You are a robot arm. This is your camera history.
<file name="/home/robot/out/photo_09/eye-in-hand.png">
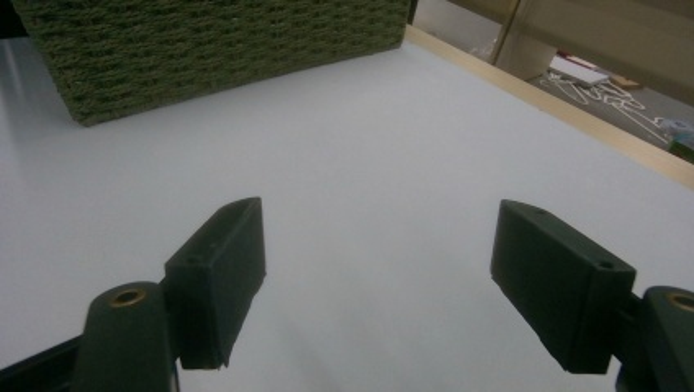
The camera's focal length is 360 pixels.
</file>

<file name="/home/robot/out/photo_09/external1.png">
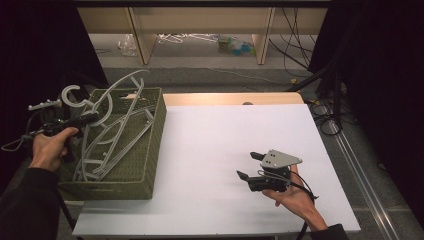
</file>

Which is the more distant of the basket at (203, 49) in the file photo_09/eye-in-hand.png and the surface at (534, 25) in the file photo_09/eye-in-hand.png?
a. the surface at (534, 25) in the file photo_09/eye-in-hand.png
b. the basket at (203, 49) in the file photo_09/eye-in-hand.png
a. the surface at (534, 25) in the file photo_09/eye-in-hand.png

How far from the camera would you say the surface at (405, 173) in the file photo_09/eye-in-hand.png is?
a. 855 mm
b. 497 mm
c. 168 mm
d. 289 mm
d. 289 mm

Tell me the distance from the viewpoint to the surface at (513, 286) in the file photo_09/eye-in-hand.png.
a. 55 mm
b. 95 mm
b. 95 mm

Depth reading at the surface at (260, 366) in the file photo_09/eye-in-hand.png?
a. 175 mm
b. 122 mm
a. 175 mm

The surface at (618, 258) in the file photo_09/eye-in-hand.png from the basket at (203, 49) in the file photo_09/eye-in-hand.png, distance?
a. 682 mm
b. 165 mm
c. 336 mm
c. 336 mm

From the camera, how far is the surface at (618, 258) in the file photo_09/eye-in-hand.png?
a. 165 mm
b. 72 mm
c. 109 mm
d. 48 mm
b. 72 mm

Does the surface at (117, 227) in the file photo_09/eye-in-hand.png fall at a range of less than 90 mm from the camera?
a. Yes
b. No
b. No

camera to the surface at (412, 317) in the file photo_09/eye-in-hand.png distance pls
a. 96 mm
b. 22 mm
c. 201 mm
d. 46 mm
c. 201 mm

